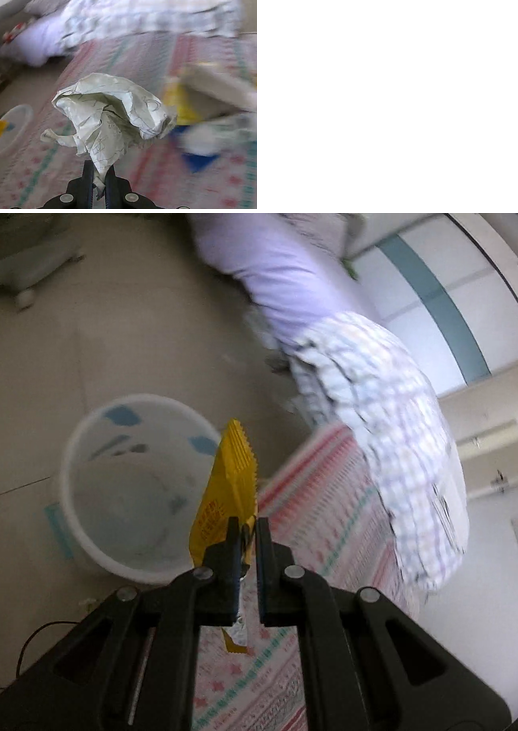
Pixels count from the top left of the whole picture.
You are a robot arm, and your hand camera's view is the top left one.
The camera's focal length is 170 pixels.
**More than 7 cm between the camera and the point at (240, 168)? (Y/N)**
Y

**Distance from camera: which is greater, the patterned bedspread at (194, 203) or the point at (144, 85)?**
point at (144, 85)

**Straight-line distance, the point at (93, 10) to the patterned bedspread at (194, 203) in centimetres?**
60.1

